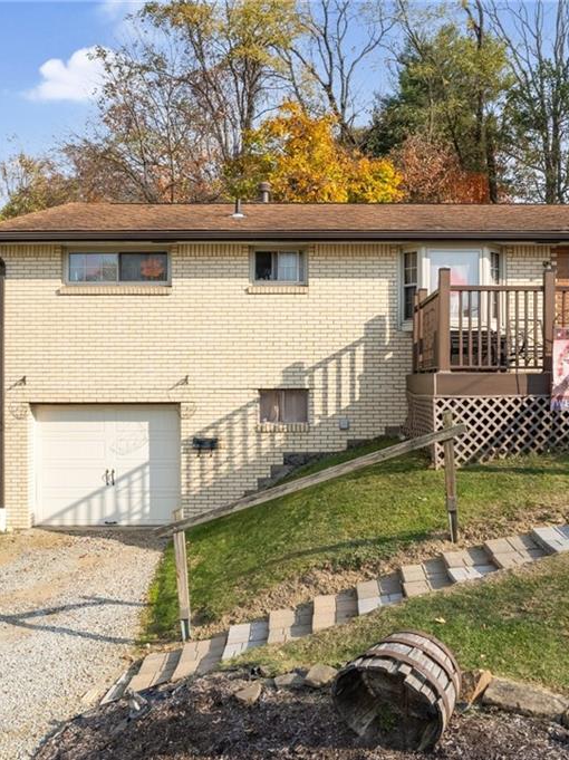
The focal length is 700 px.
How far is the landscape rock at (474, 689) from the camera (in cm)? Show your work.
Edges: (467, 670), (467, 708)
Real size ~ 21.4 cm
Apparent size = 708 - 670 = 38 px
Distance from the camera = focal length * real size / apparent size = 700 * 21.4 / 38 = 394.2 cm
